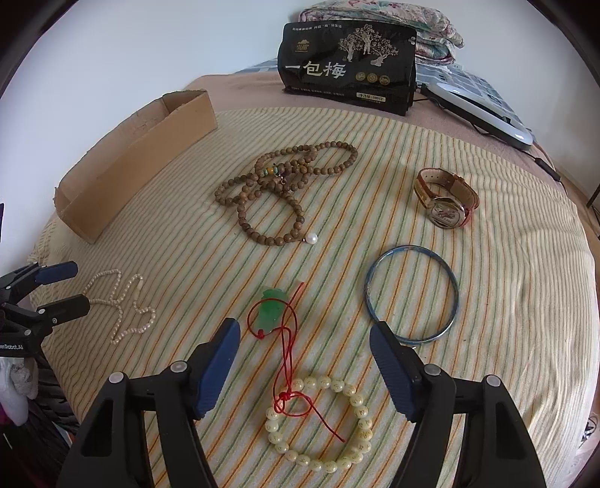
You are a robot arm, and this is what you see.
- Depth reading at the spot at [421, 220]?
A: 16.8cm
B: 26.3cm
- A
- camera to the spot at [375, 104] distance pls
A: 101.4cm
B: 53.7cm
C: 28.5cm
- C
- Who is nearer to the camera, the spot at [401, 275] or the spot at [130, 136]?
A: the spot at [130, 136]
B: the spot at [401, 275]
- B
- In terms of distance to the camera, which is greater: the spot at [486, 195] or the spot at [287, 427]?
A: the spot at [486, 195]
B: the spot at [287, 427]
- A
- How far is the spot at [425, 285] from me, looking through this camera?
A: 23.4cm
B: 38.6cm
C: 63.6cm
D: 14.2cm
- D
